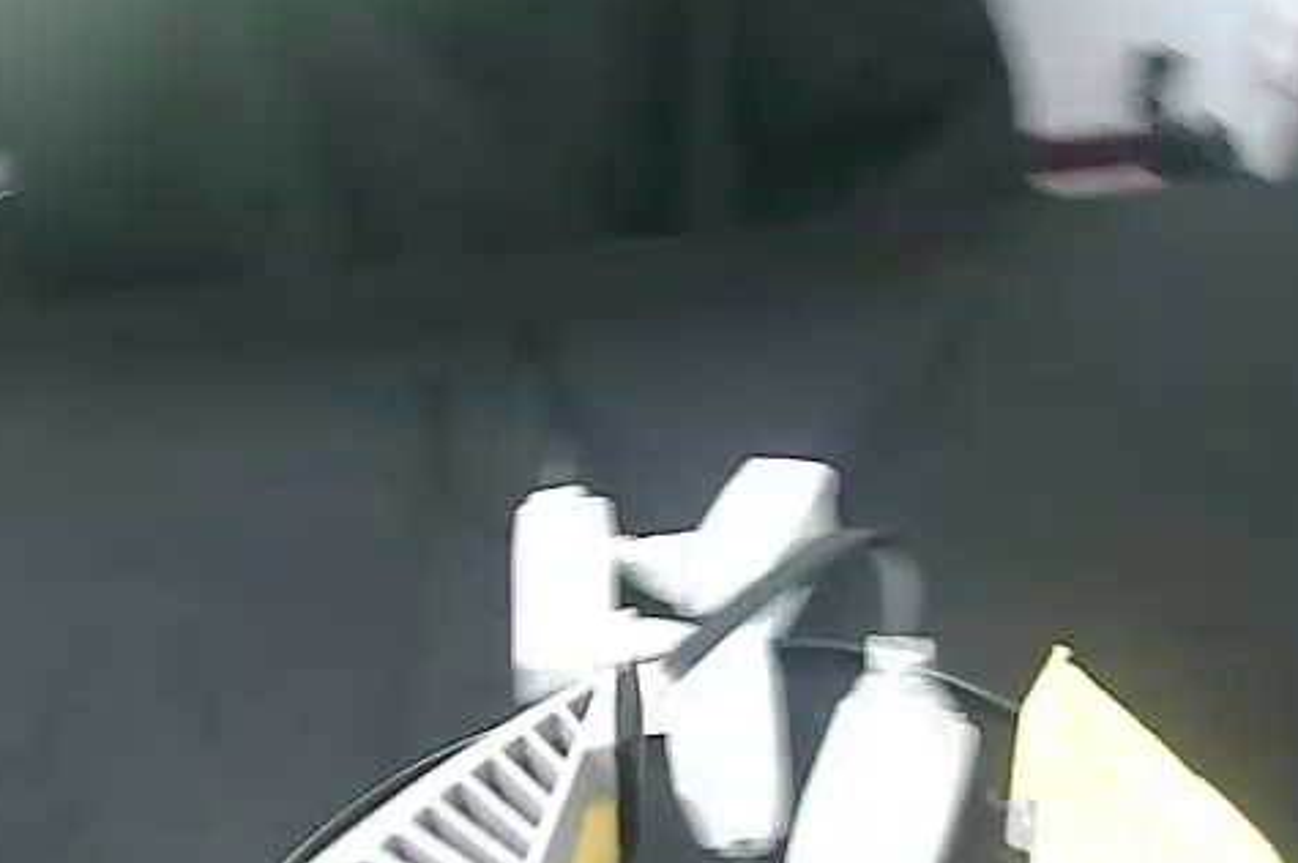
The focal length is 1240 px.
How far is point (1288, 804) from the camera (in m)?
0.274
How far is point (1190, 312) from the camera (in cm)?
38.5
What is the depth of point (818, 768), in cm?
27.4
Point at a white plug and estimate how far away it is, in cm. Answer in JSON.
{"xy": [878, 809], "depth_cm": 26.5}
